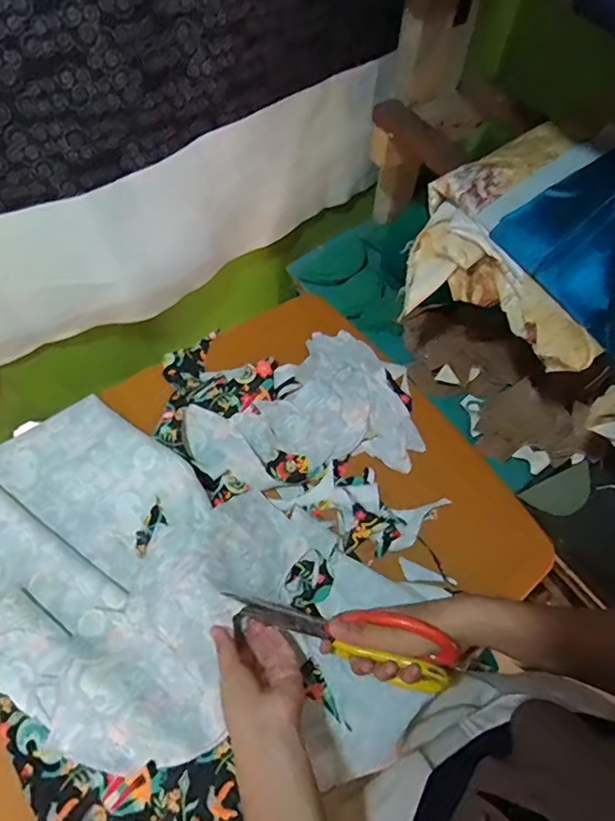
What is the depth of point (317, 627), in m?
0.452
